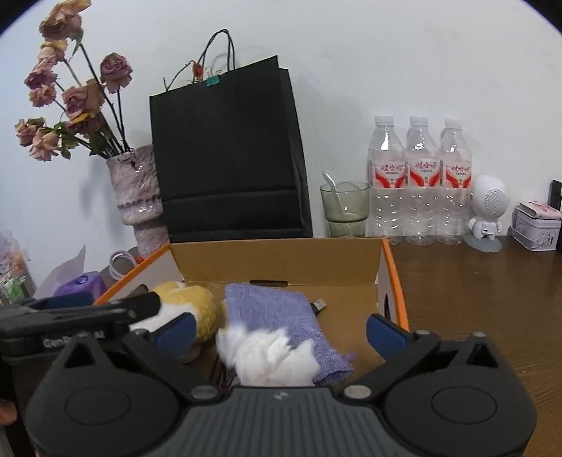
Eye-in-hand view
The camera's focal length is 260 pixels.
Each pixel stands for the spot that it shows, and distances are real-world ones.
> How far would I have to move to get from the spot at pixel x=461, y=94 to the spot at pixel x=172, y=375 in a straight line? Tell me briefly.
Roughly 54.8 cm.
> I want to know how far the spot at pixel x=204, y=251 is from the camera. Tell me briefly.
38.7 cm, roughly.
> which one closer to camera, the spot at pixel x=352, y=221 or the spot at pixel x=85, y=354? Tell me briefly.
It's the spot at pixel x=85, y=354.
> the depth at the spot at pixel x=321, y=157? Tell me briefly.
Estimated at 45.6 cm.
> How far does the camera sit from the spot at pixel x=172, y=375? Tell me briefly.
I'd say 6.1 cm.
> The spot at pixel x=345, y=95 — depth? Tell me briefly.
Depth: 39.0 cm.
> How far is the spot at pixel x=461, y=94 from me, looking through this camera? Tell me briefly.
Approximately 32.6 cm.
